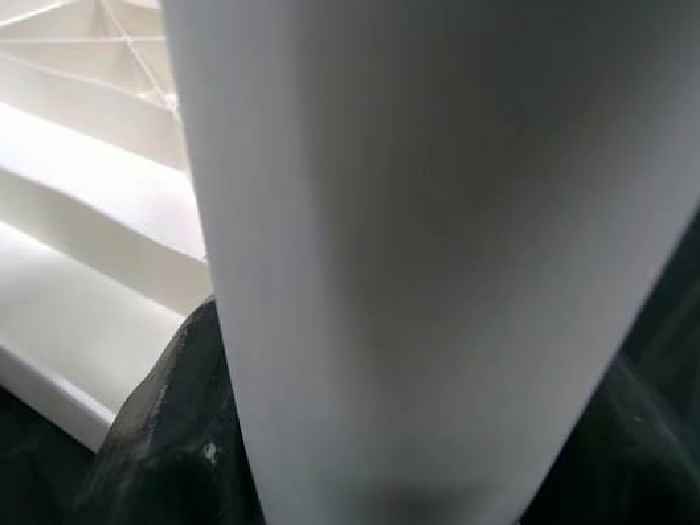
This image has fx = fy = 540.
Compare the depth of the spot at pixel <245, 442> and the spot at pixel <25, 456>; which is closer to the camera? The spot at pixel <245, 442>
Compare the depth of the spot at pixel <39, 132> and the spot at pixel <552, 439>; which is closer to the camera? The spot at pixel <552, 439>
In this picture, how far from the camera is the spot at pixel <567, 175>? 4.9cm
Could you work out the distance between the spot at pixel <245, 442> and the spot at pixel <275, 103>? 3.8cm
